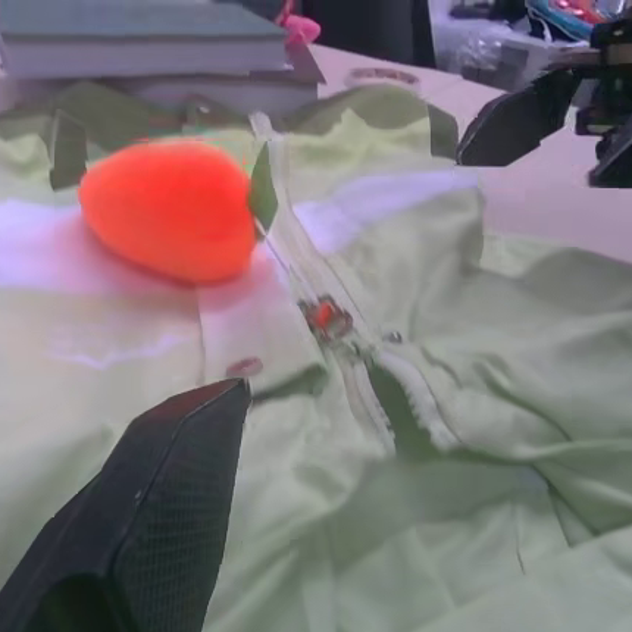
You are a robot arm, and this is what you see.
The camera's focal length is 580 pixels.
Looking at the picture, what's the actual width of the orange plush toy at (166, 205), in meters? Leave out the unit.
0.071

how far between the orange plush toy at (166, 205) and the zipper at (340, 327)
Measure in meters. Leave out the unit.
0.091

